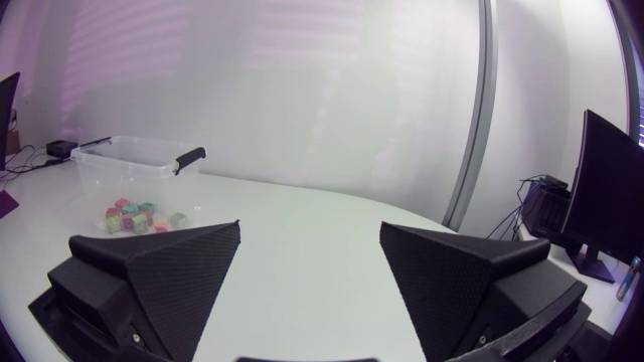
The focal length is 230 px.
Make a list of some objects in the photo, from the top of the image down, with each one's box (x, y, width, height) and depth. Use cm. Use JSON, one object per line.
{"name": "clear plastic container", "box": [70, 136, 135, 100], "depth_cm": 28.9}
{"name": "small colored cube", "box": [170, 212, 18, 17], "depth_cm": 38.4}
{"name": "small colored cube", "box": [121, 213, 13, 18], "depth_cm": 31.8}
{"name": "small colored cube", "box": [132, 214, 16, 20], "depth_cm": 32.1}
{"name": "small colored cube", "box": [154, 222, 16, 11], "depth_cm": 32.5}

